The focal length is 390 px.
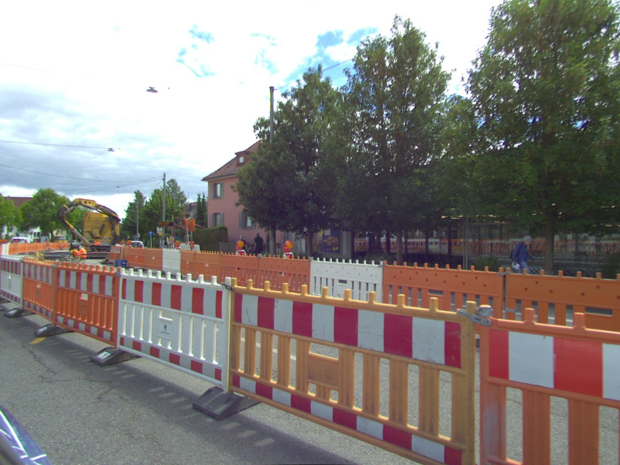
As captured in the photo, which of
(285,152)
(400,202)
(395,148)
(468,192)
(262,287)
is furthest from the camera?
(285,152)

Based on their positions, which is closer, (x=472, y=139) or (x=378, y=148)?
(x=472, y=139)

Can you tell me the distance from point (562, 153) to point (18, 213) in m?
81.4

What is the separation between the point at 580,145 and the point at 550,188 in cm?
208

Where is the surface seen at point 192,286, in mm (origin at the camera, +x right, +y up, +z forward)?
(-3565, -1578, 11722)

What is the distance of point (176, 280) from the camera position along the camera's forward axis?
13718mm

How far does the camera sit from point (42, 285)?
6.63m

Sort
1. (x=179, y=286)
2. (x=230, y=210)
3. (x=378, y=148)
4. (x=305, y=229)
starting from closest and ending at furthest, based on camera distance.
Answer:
(x=179, y=286) < (x=378, y=148) < (x=305, y=229) < (x=230, y=210)

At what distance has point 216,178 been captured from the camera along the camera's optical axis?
36.9 meters

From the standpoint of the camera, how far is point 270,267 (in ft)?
32.5

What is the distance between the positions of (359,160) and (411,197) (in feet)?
9.56

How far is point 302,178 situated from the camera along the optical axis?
1956 cm

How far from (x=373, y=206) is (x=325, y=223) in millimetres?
6100

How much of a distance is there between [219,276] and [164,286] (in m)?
1.68

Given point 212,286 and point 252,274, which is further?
point 212,286

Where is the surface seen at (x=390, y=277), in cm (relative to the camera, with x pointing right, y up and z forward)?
(142, -78, 686)

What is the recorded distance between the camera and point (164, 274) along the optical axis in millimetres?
15985

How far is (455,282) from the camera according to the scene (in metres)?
5.95

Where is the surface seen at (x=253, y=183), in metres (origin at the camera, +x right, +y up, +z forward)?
(-3.00, 2.52, 20.52)

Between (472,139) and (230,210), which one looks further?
(230,210)

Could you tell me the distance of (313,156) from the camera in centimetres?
2312

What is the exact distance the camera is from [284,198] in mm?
19951

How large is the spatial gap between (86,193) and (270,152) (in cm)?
1757
